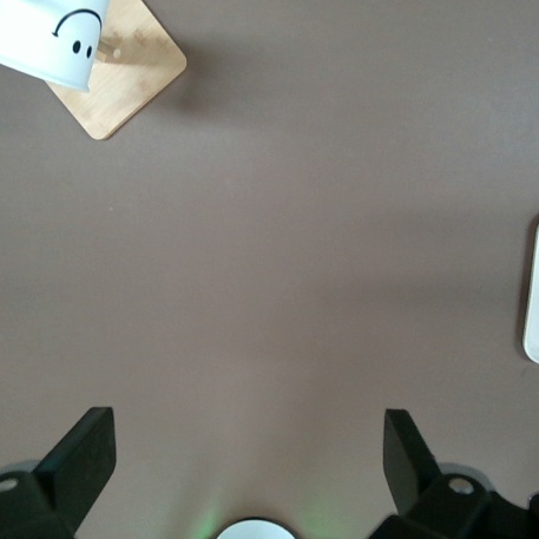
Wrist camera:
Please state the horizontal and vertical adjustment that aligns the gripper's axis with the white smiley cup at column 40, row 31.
left by 15.5 cm, then up by 20.8 cm
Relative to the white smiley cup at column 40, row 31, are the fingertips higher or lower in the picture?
lower
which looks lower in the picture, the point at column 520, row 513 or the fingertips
the point at column 520, row 513
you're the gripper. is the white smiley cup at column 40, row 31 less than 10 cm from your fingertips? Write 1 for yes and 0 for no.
0
